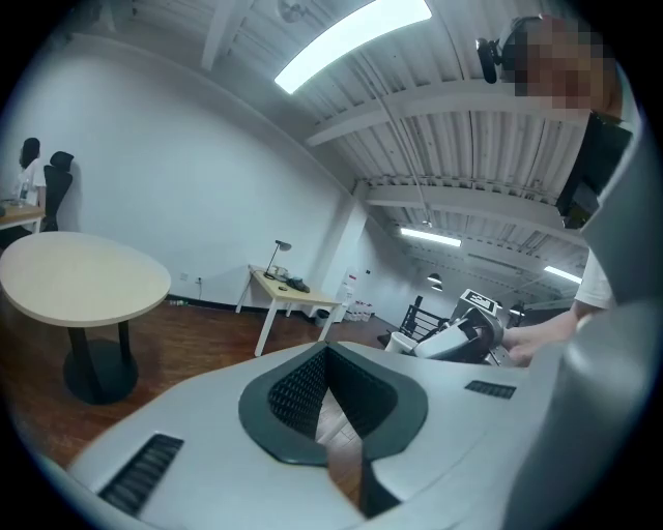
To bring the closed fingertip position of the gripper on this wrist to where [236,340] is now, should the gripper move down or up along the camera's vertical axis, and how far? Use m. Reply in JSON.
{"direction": "down", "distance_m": 0.863}

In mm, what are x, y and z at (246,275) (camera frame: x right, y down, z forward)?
(-1167, 243, 2100)

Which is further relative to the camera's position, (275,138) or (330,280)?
(330,280)

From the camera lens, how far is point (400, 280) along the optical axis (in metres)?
5.853

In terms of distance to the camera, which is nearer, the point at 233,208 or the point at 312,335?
the point at 233,208

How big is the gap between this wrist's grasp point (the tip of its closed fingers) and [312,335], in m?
2.594

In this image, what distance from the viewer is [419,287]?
229.64 inches

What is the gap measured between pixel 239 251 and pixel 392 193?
2.777 meters

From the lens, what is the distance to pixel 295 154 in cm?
208.9

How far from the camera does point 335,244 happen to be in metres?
2.961

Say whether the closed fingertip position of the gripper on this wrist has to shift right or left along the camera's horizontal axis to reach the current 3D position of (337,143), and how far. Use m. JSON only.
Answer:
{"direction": "right", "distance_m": 0.159}

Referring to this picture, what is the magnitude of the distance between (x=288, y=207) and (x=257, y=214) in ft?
1.652

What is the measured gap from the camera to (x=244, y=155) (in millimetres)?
1636

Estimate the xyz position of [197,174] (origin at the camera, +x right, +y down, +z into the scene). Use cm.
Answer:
(-147.2, -96.3, 133.9)

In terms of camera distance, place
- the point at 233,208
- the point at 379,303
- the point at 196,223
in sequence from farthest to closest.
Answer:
the point at 379,303 → the point at 233,208 → the point at 196,223

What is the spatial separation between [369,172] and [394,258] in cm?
370.5

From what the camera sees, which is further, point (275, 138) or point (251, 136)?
point (275, 138)

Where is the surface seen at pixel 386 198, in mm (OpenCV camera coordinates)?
(1141, -1166, 2774)

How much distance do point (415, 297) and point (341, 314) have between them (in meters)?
4.023

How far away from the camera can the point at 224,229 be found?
5.737 ft

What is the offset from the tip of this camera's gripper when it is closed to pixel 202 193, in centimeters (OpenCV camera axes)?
(-145.0, -81.9, 133.9)

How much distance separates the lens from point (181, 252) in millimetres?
1441

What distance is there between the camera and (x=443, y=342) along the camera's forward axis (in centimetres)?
15.0

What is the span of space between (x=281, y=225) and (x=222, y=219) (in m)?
0.847

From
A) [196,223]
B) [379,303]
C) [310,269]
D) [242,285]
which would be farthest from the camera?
[379,303]

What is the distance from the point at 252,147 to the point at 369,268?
399.3cm

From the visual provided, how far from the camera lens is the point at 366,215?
3298 millimetres
